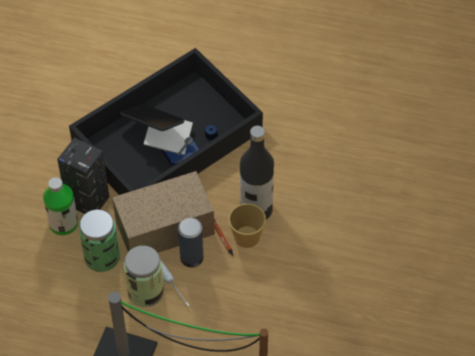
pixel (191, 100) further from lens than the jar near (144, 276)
Yes.

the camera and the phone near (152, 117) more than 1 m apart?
Yes.

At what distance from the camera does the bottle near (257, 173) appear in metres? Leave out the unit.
2.90

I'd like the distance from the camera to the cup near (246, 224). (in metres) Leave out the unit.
3.04

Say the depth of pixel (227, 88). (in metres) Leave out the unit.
3.21

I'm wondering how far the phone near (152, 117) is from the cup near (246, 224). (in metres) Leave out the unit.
0.34

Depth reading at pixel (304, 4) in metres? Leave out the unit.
3.44

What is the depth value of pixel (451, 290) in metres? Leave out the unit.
2.95

